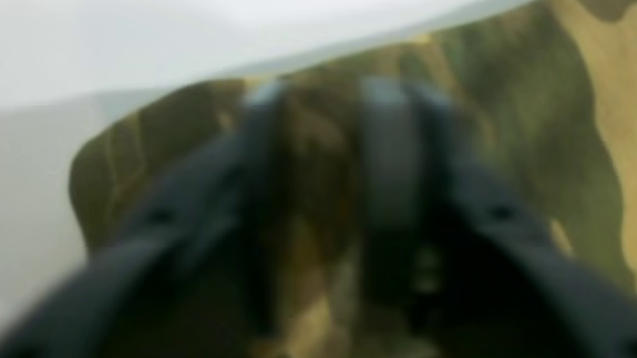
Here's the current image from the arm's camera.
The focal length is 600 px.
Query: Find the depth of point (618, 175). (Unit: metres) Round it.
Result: 0.14
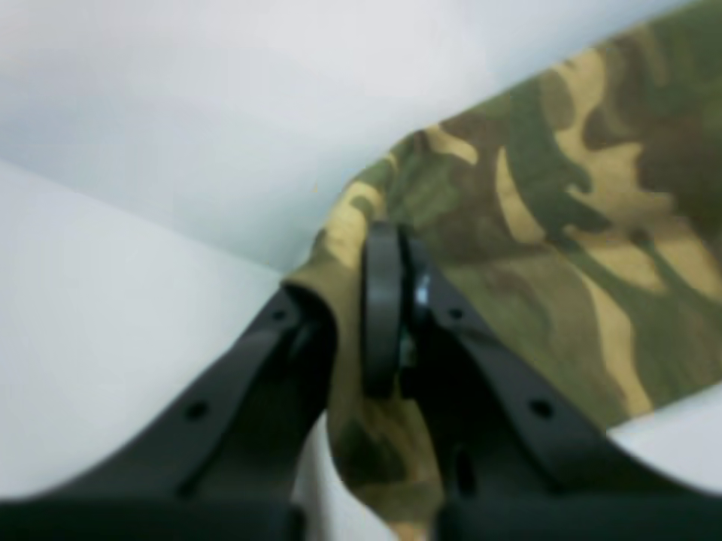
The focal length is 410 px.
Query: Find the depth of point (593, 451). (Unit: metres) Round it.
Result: 0.05
